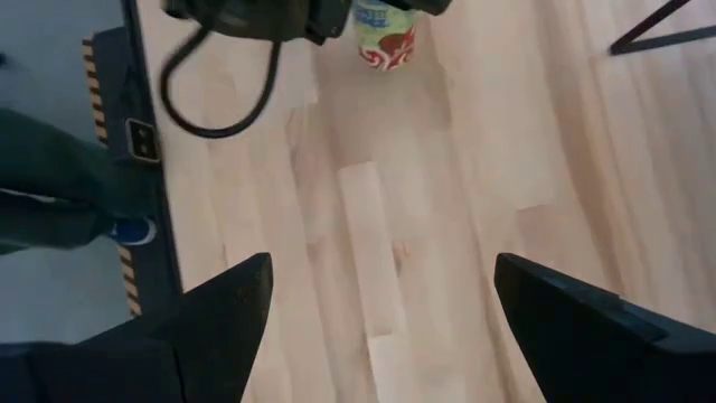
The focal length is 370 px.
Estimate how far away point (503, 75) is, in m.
0.403
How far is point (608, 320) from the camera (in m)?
0.066
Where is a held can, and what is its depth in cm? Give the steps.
Location: (385, 40)
Edges: (357, 34), (413, 36)
Size in pixels = sqrt((413 - 357)**2 + (36 - 34)**2) = 56 px
Physical size ~ 5.3 cm
Depth = focal length * physical size / size in pixels = 370 * 5.3 / 56 = 35.0 cm
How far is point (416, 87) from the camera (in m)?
0.409
